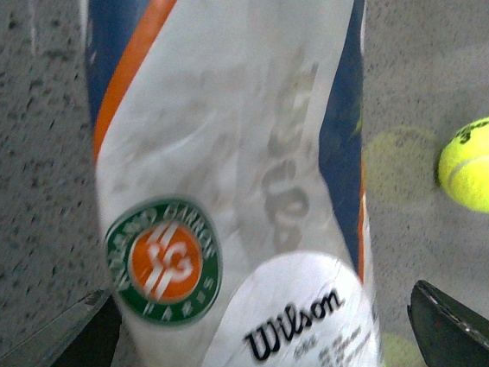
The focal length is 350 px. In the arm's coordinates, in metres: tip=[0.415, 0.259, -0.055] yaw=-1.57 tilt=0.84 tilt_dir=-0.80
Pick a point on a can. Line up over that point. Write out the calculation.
Can: pixel (241, 217)
Spot straight below the gripper: (259, 288)
Offset right in the picture ≈ -0.019 m
Offset up in the picture ≈ 0.021 m
Picture right, in the arm's axes = (cos(yaw), sin(yaw)) = (cos(-1.57), sin(-1.57)) = (0.001, -1.000)
Picture up, in the arm's axes = (-sin(yaw), cos(yaw)) = (1.000, 0.001)
Move = offset right · picture right + offset up · picture up = -0.019 · (0.001, -1.000) + 0.021 · (1.000, 0.001) = (0.021, 0.019) m
Goal = tip + move = (0.415, 0.259) + (0.021, 0.019) = (0.436, 0.278) m
Distance to move = √(0.021² + 0.019²) = 0.028 m
Already lined up (within 0.02 m)? 0.028 ≥ 0.02, so no
